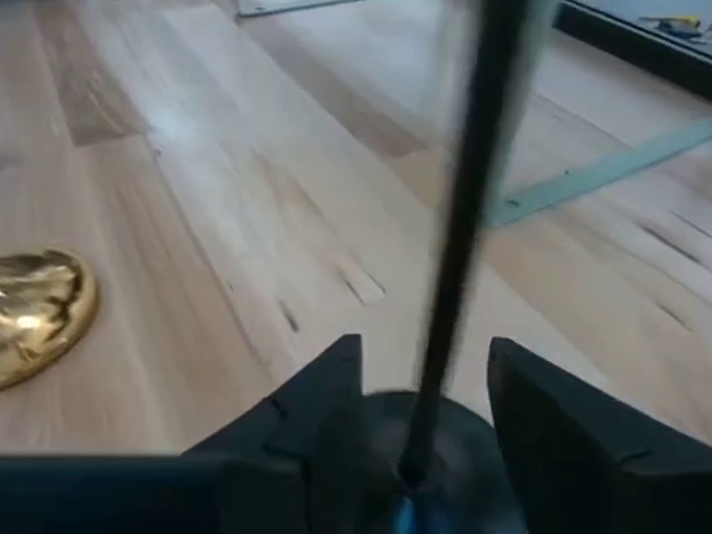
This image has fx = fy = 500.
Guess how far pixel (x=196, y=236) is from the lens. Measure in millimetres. 212
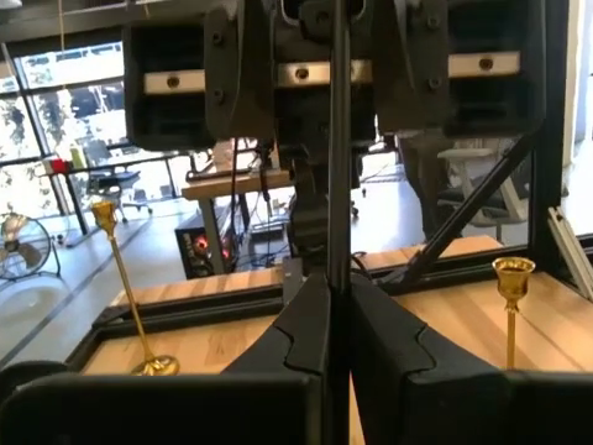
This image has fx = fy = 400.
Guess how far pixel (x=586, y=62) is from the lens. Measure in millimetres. 3572
